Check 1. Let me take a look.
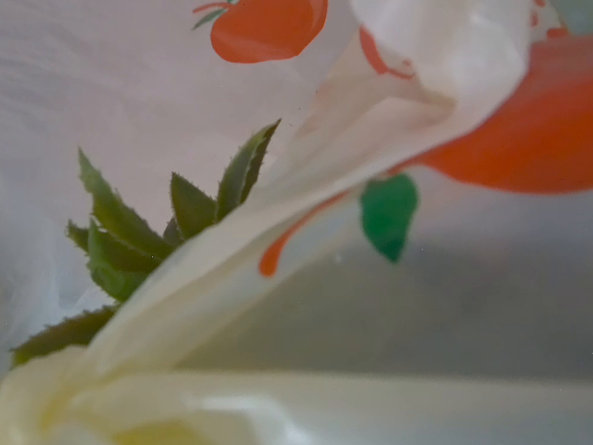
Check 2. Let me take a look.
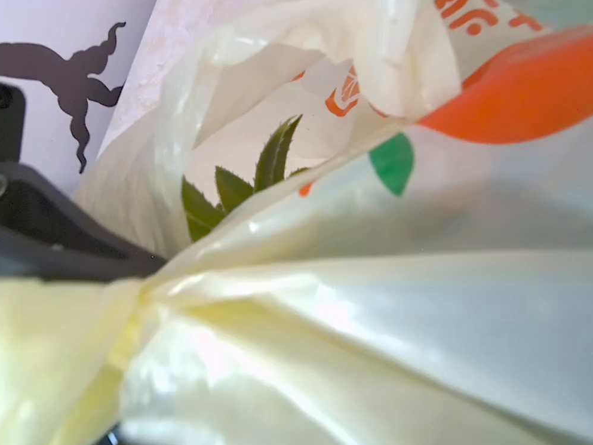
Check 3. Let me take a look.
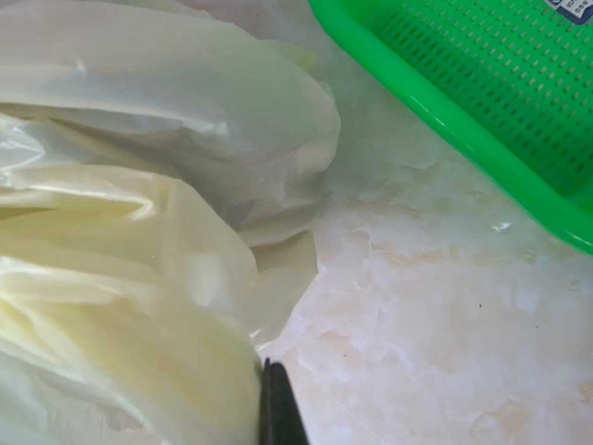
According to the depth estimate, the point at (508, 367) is 29 centimeters from the camera.
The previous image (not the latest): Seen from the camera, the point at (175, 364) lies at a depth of 8 centimeters.
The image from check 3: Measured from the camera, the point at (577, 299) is 29 centimeters away.
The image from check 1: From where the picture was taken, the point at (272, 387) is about 7 centimeters away.
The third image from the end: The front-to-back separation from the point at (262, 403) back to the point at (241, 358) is 2 centimeters.
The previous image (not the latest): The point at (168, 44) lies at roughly 56 centimeters from the camera.
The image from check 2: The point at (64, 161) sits 64 centimeters from the camera.
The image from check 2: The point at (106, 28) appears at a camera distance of 61 centimeters.
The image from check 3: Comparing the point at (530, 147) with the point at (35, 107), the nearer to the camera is the point at (35, 107).
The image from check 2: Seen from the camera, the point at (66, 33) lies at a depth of 57 centimeters.
